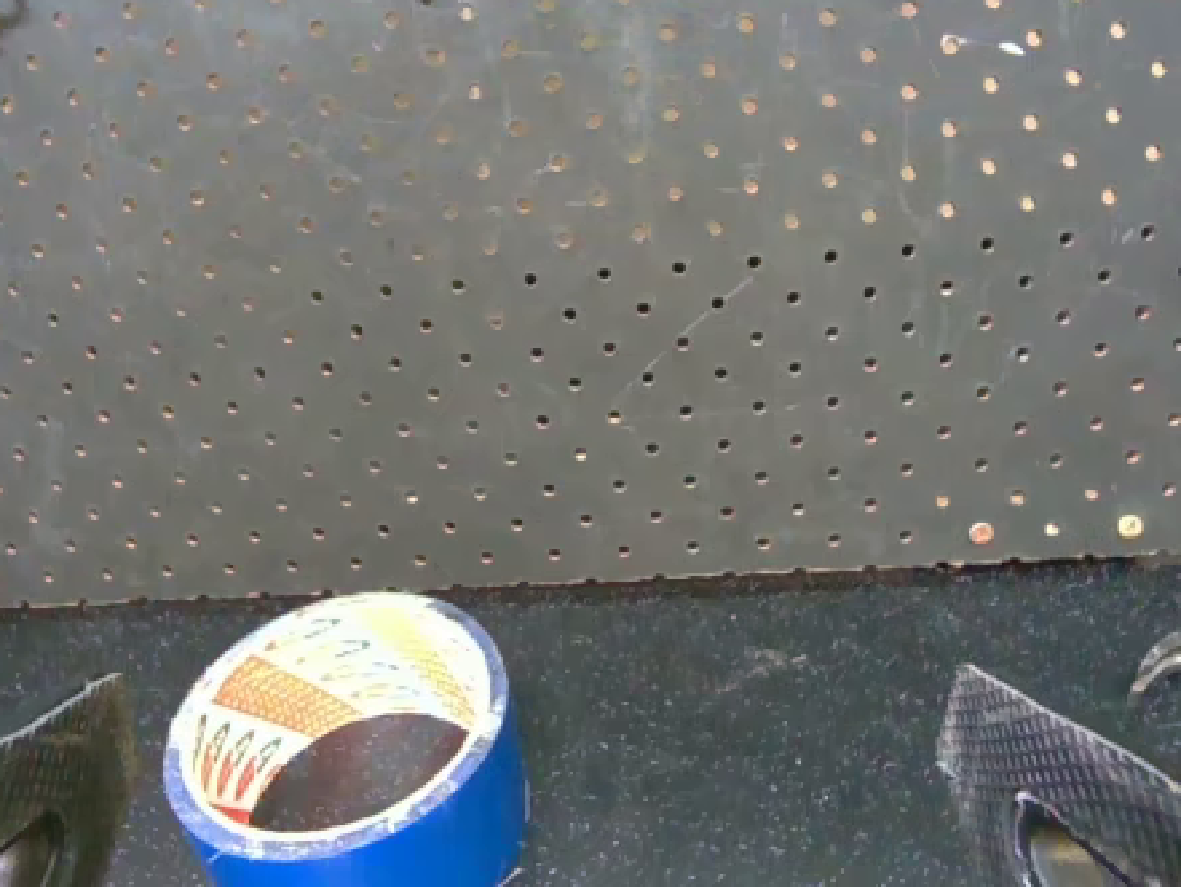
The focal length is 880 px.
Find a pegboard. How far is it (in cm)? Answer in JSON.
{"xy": [796, 245], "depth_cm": 29.7}
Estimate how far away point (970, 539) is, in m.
0.316
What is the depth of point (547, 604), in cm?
33.2
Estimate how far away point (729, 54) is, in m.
0.284
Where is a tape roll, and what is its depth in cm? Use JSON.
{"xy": [344, 781], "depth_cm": 27.2}
